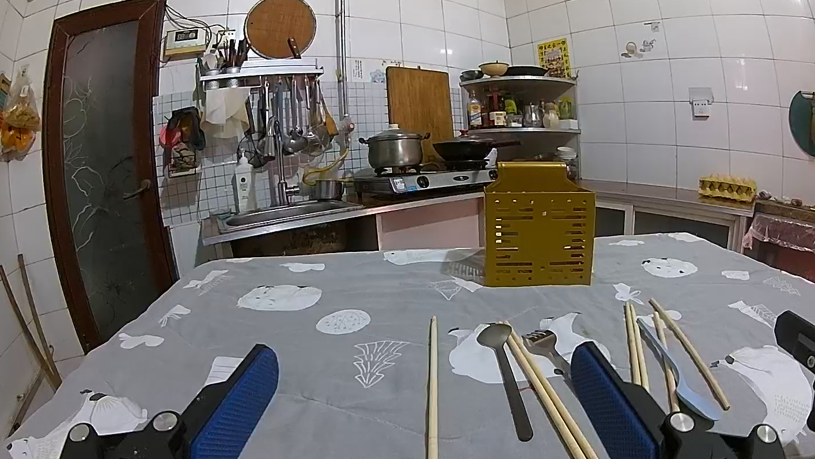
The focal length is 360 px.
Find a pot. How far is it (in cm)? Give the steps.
Position in the image: (394, 149)
Opposite edges: (393, 129), (397, 167)
Size in pixels = √((397 - 393)² + (167 - 129)²) = 38 px
Actual size ≈ 16.7 cm
Depth = focal length × actual size / size in pixels = 360 × 16.7 / 38 = 158.2 cm
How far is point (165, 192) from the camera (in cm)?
127.3
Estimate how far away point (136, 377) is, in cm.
24.7
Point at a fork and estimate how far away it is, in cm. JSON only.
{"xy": [546, 349], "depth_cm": 31.1}
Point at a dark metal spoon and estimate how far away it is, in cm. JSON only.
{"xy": [507, 383], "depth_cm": 26.8}
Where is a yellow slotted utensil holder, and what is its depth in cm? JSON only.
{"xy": [539, 224], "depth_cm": 45.0}
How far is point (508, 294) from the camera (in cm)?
44.3
